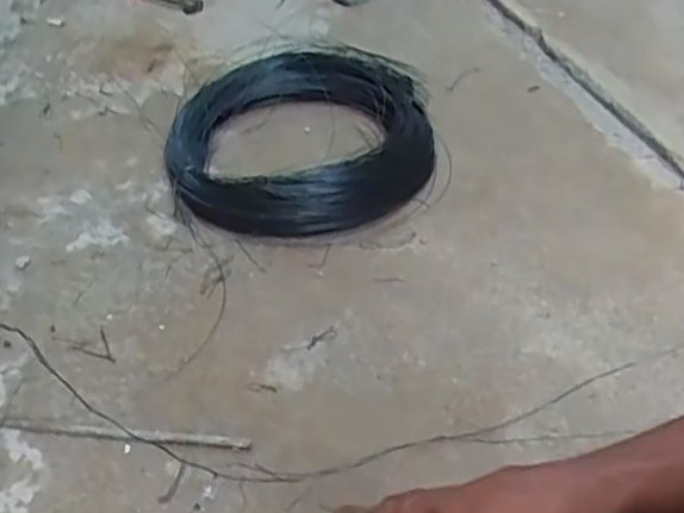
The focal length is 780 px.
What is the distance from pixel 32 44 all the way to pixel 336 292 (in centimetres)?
65.8

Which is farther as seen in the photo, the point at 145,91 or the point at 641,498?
the point at 145,91

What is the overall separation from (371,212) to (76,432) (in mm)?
355

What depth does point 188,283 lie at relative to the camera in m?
0.766

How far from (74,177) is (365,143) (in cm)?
34.4

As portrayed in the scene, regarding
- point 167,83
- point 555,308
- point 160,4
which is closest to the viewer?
point 555,308

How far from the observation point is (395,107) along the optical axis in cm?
92.5

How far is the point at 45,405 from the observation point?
2.176 ft

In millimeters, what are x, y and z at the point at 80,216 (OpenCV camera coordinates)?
(-288, -45, 849)

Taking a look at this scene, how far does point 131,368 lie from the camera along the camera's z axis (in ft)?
2.280

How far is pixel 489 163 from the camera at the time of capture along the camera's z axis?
0.948m

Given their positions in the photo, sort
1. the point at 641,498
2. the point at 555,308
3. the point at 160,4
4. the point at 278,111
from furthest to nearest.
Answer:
the point at 160,4 > the point at 278,111 > the point at 555,308 > the point at 641,498

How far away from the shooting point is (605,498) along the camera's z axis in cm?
35.9

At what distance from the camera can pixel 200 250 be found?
0.804m

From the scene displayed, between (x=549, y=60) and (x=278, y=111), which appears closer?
(x=278, y=111)

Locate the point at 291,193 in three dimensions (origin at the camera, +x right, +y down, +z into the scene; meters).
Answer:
(-0.050, -0.063, 0.769)

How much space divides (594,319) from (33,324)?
524 mm

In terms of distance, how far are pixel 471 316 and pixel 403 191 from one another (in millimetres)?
185

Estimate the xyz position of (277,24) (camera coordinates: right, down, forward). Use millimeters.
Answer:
(-102, -365, 1211)

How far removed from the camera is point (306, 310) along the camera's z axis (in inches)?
29.17

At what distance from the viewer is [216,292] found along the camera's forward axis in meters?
0.757

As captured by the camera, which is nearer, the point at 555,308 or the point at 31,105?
the point at 555,308

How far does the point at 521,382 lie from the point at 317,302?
0.203m
